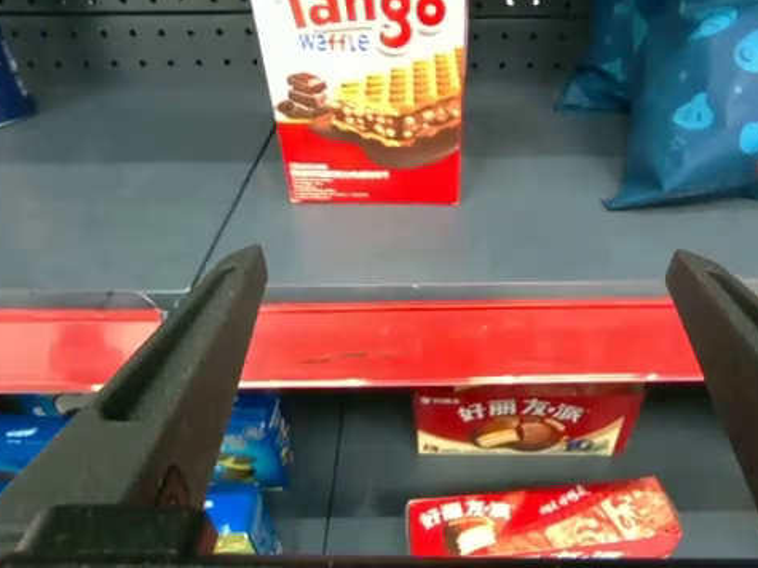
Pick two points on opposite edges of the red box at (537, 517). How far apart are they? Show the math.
Real size ≈ 25.2 cm
Edge pixels: (407, 517), (677, 517)
Size in the image = 677 − 407 = 270 px
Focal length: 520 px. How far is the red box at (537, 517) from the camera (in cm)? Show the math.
Distance = focal length × real size ÷ size in the image = 520 × 25.2 ÷ 270 = 48.5 cm
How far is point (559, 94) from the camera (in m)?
0.441
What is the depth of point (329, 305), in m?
0.249
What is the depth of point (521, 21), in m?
0.467
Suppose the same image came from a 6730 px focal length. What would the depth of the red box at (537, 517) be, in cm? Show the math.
Distance = focal length × real size ÷ size in the image = 6730 × 25.2 ÷ 270 = 628.1 cm
